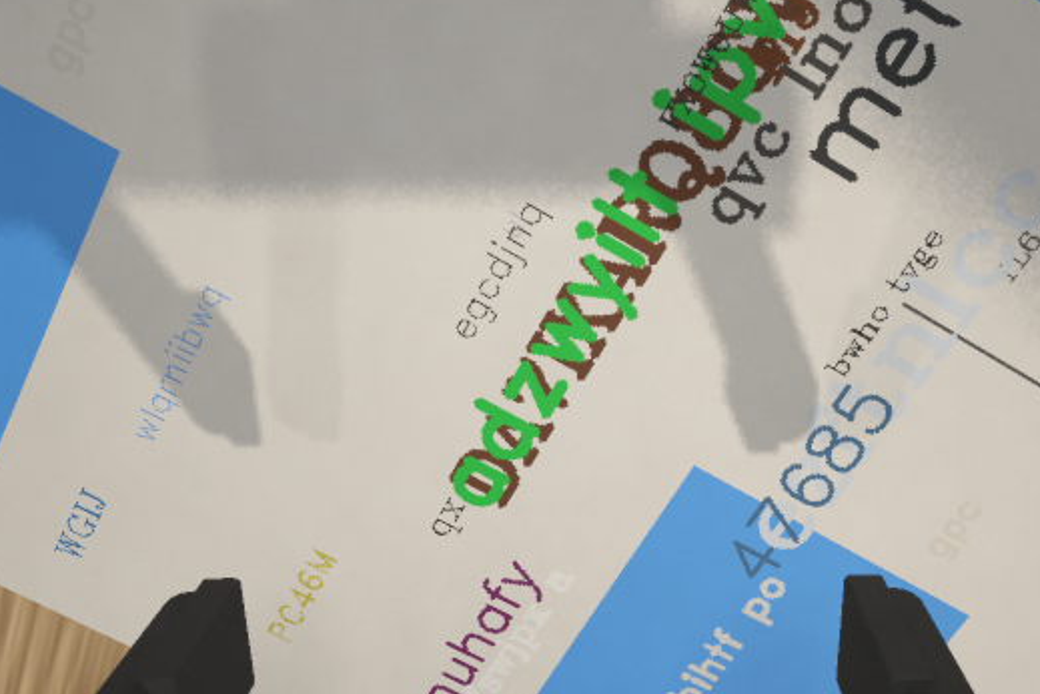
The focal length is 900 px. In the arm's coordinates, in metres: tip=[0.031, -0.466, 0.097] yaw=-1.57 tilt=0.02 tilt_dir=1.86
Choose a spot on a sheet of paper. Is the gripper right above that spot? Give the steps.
Sheet of paper: at (586, 297)
Going straight down, the gripper lands at: (560, 496)
Offset right in the picture ≈ 0.006 m
Offset up in the picture ≈ 0.043 m
Picture right, in the arm's axes = (cos(yaw), sin(yaw)) = (cos(-1.57), sin(-1.57)) = (0.001, -1.000)
Picture up, in the arm's axes = (-sin(yaw), cos(yaw)) = (1.000, 0.001)
Move = offset right × picture right + offset up × picture up = 0.006 × (0.001, -1.000) + 0.043 × (1.000, 0.001) = (0.043, -0.006) m
Goal = tip + move = (0.031, -0.466) + (0.043, -0.006) = (0.074, -0.472) m
Distance to move = √(0.043² + (-0.006)²) = 0.043 m
Lined up (within 0.02 m)? 0.043 ≥ 0.02, so no
